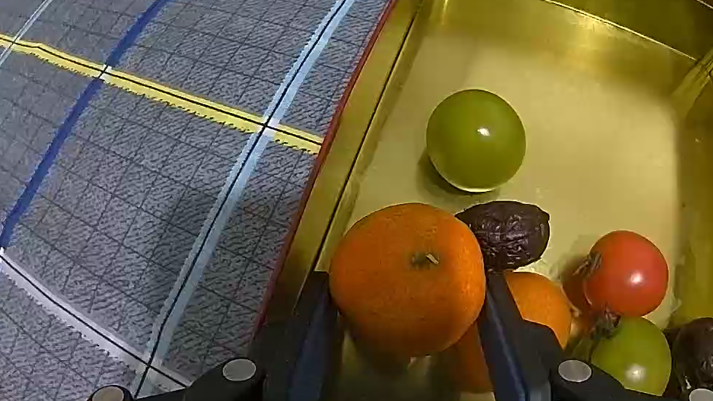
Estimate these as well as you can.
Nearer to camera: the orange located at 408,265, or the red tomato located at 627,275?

the orange

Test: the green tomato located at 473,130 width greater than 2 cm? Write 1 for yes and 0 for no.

1

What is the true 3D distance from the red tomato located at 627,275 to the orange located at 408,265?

8.3 cm

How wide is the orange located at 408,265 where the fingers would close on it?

3.7 cm

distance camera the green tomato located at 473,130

14.9 cm

